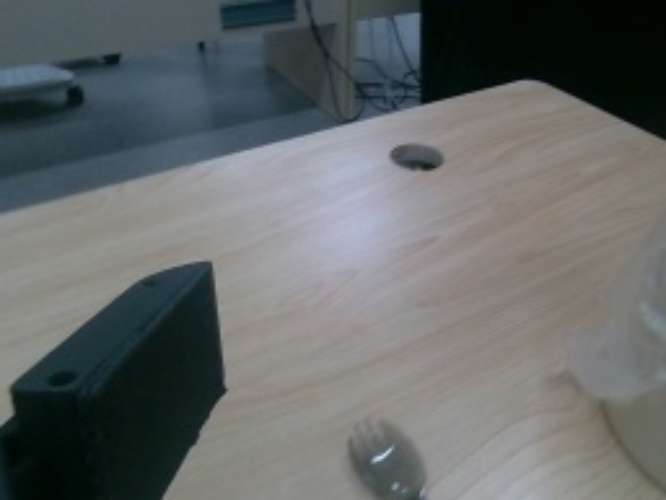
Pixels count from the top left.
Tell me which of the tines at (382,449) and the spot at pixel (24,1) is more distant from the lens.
the spot at pixel (24,1)
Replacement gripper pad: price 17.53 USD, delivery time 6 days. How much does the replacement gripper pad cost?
The replacement gripper pad costs 17.53 USD.
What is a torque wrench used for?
A torque wrench is used to tighten a bolt or nut to a specific torque.
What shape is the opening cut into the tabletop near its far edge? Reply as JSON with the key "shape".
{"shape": "round"}
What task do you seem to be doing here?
Possibly picking up the utensil
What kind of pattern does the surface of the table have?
Light wood grain
